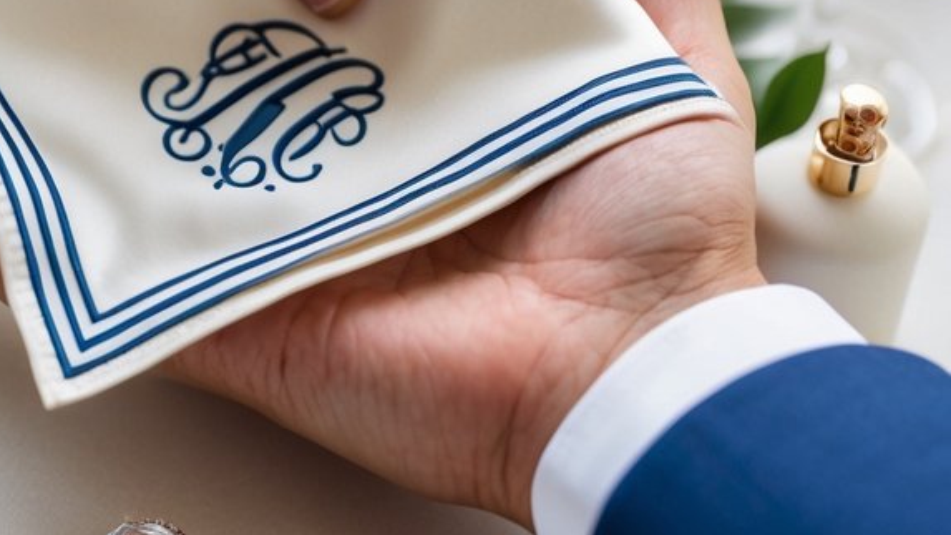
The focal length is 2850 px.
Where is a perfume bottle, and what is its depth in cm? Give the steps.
Pixel: (845, 215)
Opposite edges: (840, 92), (868, 339)
Span in pixels = √((868 - 840)² + (339 - 92)²) = 249 px
Real span ≈ 6.0 cm
Distance = focal length · real span / span in pixels = 2850 · 6.0 / 249 = 68.7 cm
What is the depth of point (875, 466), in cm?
60.8
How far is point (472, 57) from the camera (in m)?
0.70
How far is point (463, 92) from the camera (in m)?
0.69
